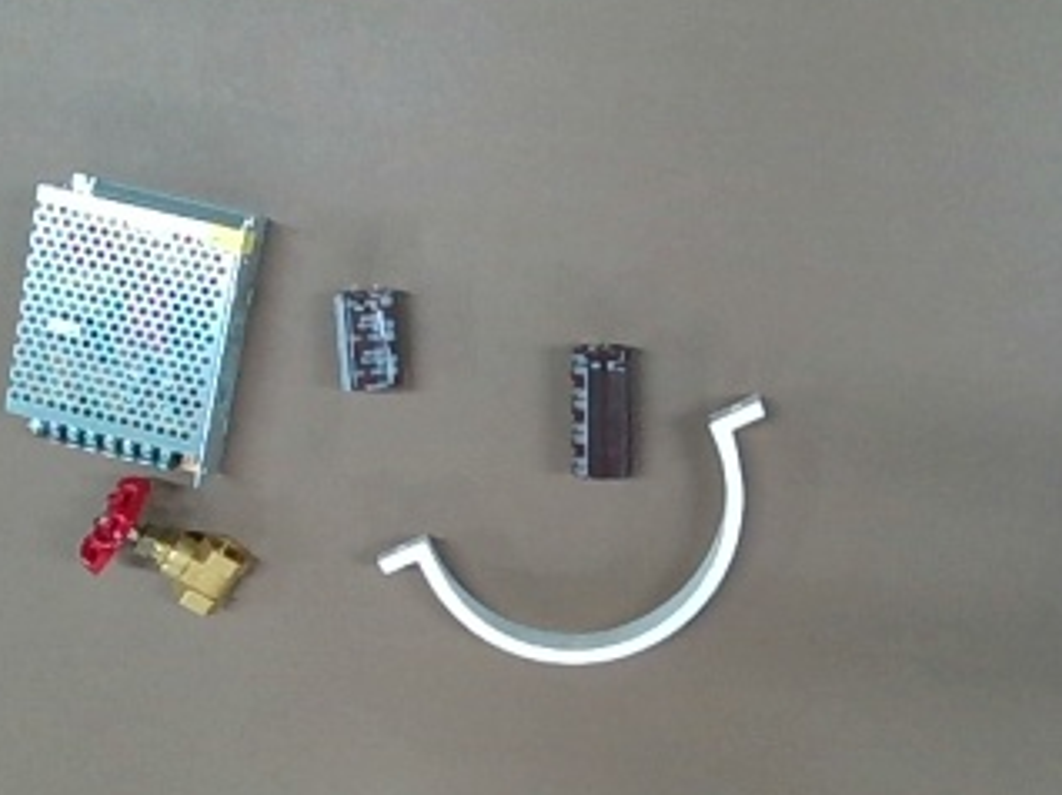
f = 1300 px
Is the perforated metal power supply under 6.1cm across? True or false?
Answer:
False.
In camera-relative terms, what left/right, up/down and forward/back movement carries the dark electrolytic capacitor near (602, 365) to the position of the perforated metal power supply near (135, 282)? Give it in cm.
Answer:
21.7cm left, 3.9cm up, 0.4cm back.
